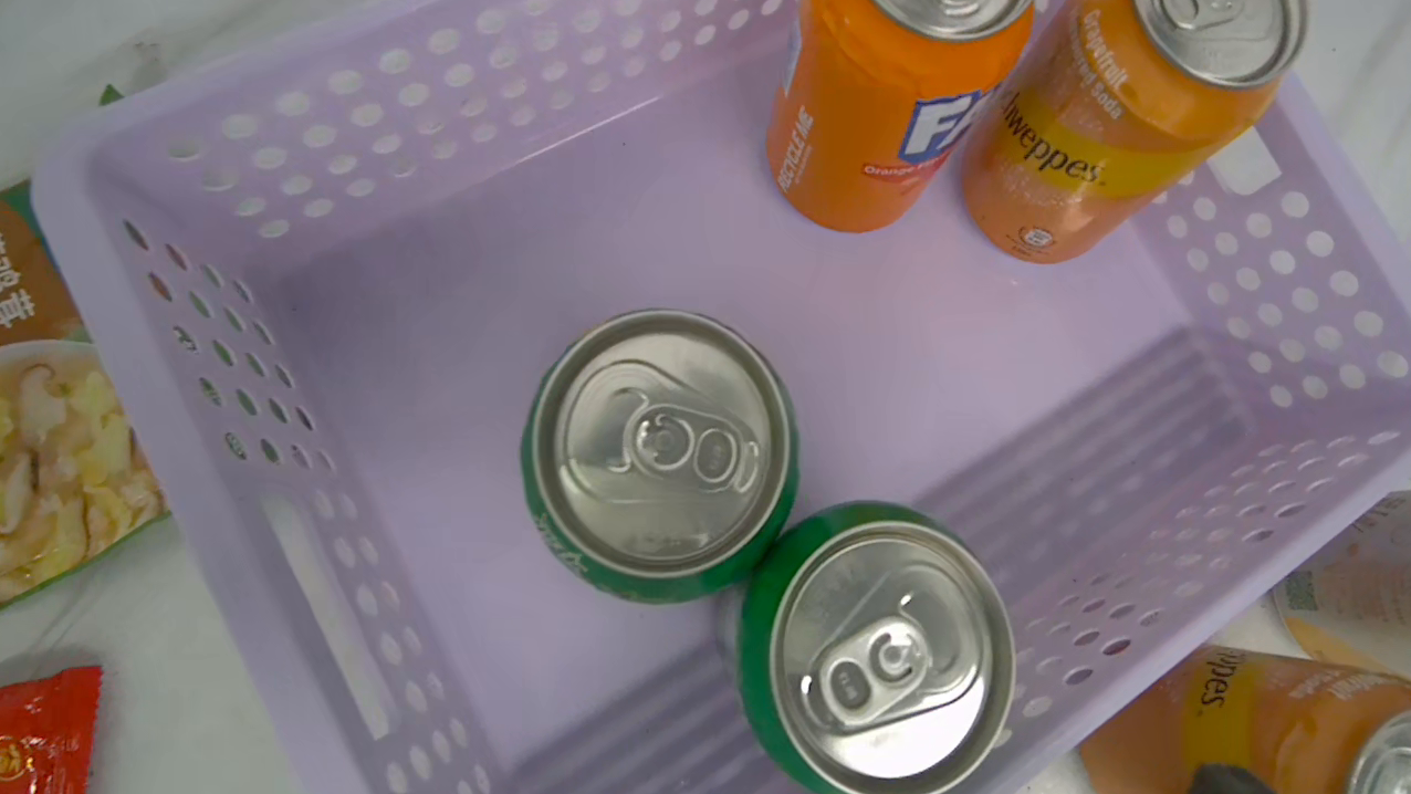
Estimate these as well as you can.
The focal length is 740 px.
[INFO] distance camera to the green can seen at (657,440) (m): 0.162
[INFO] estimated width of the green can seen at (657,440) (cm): 6.0
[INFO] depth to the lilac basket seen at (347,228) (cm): 25.0
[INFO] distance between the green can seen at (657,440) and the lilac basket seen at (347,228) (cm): 16.0
